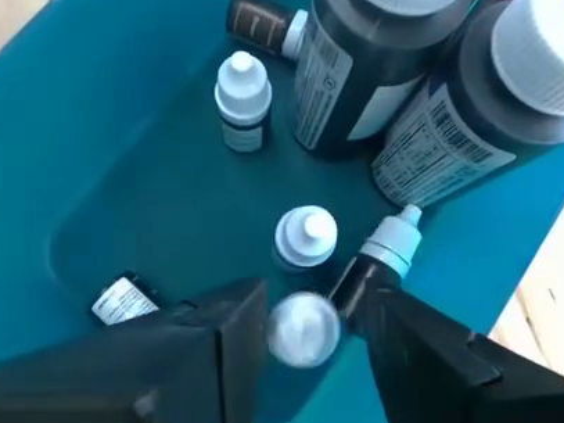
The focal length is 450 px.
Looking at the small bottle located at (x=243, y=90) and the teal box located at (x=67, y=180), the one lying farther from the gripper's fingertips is the teal box.
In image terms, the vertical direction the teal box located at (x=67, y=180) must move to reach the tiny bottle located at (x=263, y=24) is up.
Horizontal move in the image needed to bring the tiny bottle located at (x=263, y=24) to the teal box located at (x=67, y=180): left.
